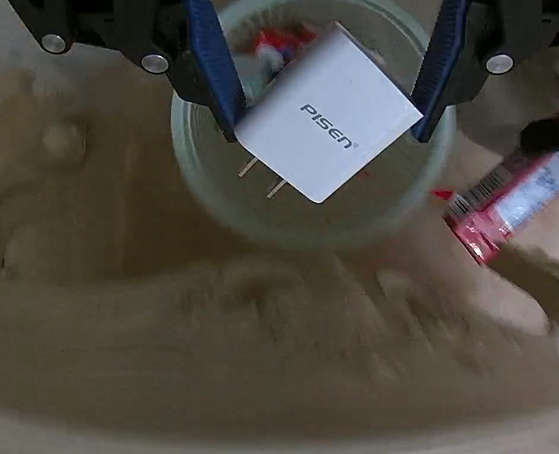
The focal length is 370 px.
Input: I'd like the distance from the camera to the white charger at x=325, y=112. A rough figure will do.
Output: 10cm
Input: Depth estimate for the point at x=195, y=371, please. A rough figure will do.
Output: 19cm
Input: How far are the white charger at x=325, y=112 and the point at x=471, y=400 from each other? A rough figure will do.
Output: 19cm
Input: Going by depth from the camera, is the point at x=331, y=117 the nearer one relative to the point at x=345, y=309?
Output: yep
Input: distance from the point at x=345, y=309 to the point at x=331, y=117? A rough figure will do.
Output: 19cm
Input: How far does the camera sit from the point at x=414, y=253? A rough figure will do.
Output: 65cm
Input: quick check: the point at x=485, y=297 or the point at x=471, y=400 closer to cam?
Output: the point at x=471, y=400
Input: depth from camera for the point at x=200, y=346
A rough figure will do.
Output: 21cm
